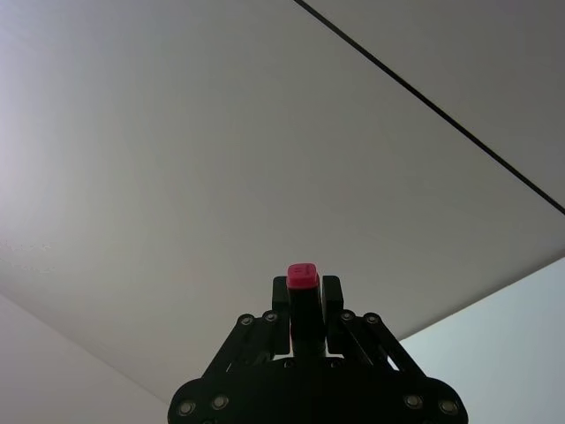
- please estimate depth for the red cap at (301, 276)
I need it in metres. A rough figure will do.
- 0.15 metres
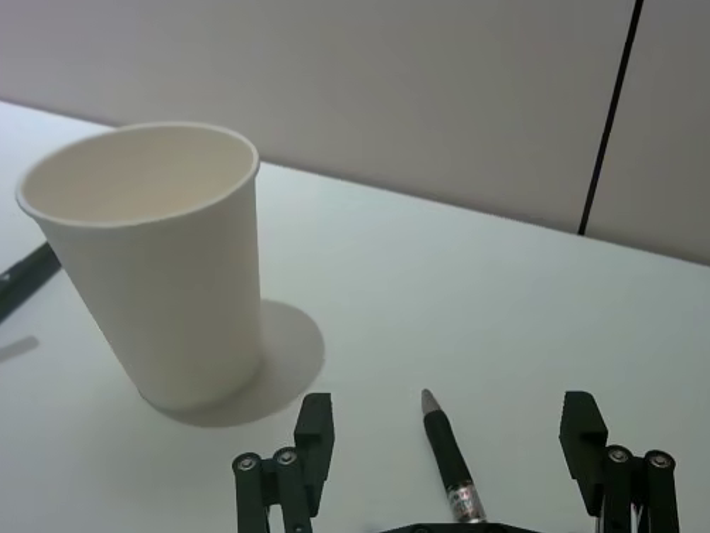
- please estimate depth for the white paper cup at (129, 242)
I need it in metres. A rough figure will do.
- 0.19 metres
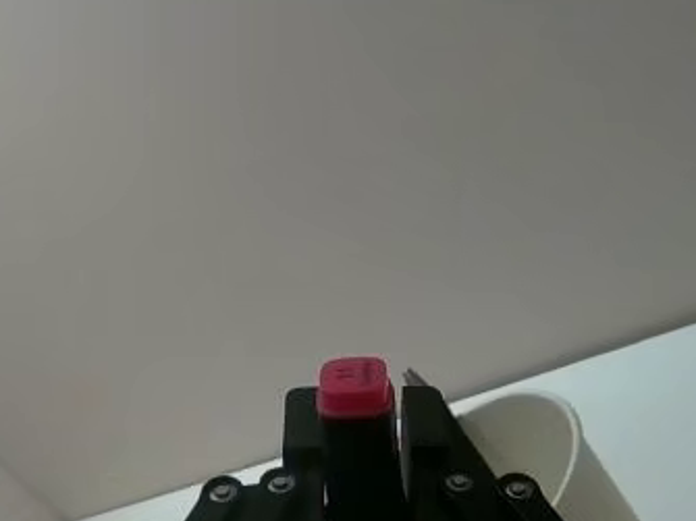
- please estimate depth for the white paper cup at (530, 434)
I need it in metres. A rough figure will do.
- 0.31 metres
